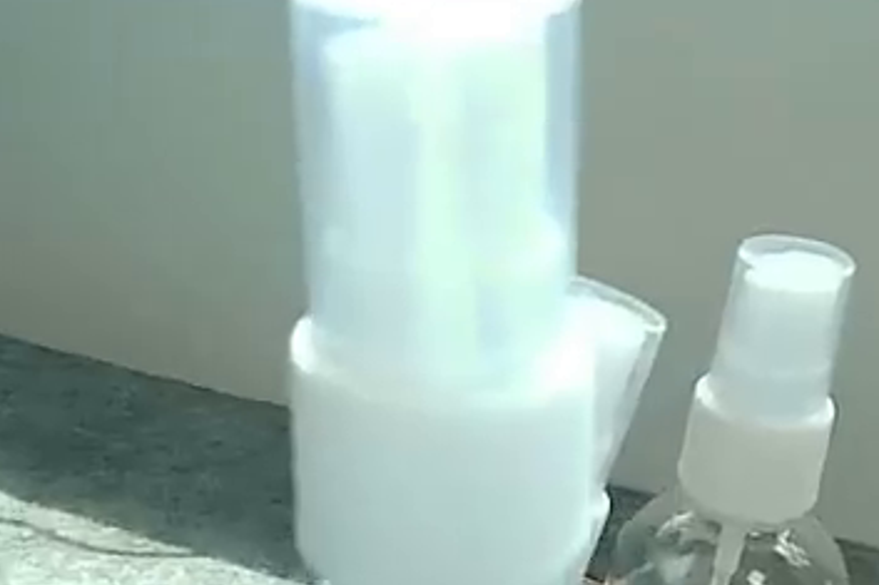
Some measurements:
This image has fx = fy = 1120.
[request] Once the photo is flipped top to bottom, which side of the frame holds the white cap at pixel (x=760, y=419), left or right?
[reply] right
[request] After a quarter turn to the left, which edge would the white cap at pixel (x=760, y=419) be closer to, the top or bottom?
[reply] top
